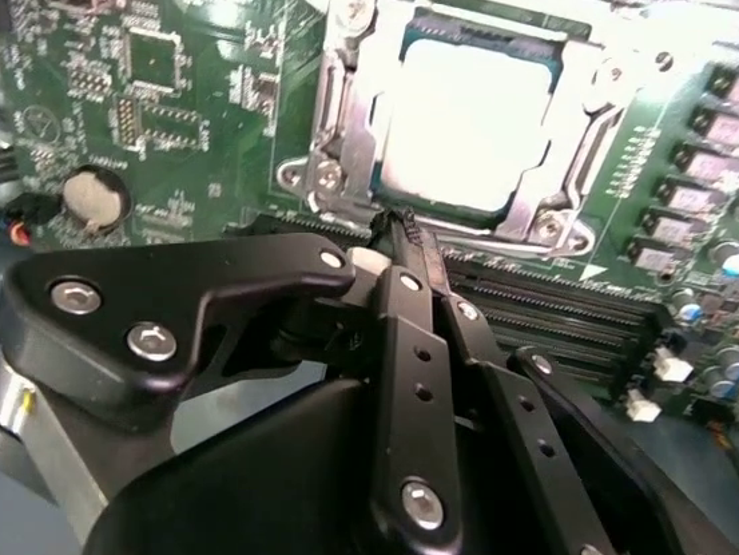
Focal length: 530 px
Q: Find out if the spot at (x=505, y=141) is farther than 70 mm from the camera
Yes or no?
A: yes
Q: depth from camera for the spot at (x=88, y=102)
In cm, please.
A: Estimated at 16.8 cm.
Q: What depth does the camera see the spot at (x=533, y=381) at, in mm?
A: I'd say 116 mm.
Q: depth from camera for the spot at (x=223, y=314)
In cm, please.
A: Roughly 9.3 cm.
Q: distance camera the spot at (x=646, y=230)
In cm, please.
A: Depth: 16.4 cm.
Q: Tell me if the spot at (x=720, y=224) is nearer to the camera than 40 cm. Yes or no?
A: yes
